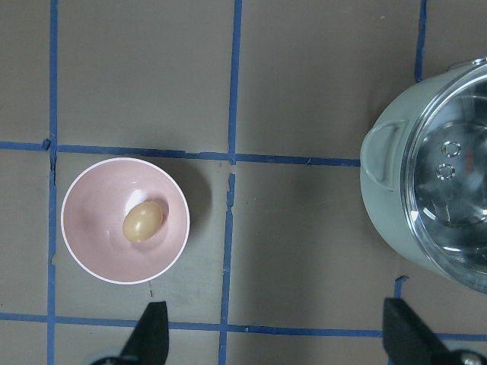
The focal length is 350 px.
Would the NumPy slice img[:, img.shape[1] // 2:] include the part of the pink bowl at 84,252?
Answer:
No.
When the pink bowl at 84,252 is dragged toward the photo's centre, which side of it trails, right or left?
Answer:
Left.
